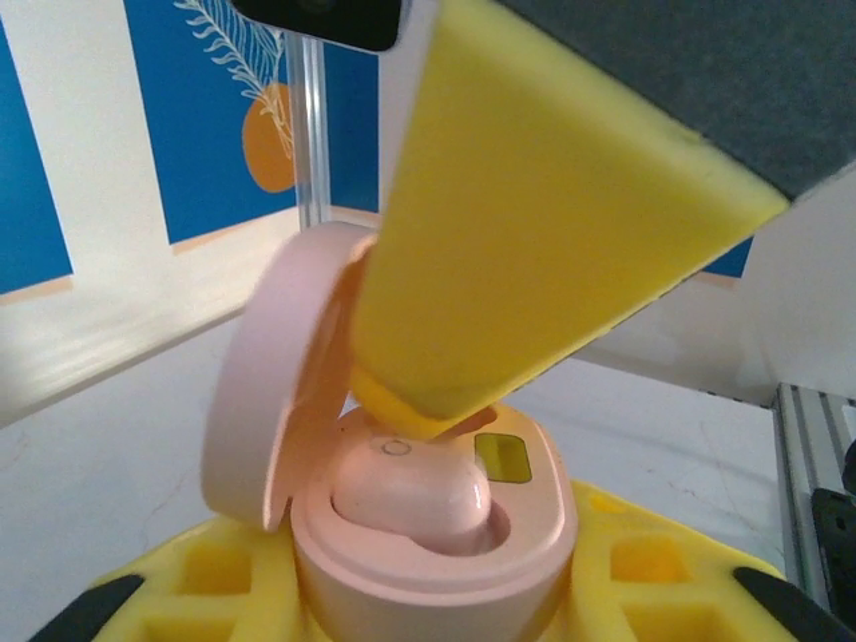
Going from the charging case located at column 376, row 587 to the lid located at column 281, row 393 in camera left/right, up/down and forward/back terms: 10mm to the left, 21mm up and 1mm back.
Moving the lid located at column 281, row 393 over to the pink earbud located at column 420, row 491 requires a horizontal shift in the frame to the right.
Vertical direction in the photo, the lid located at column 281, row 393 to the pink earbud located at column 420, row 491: down.
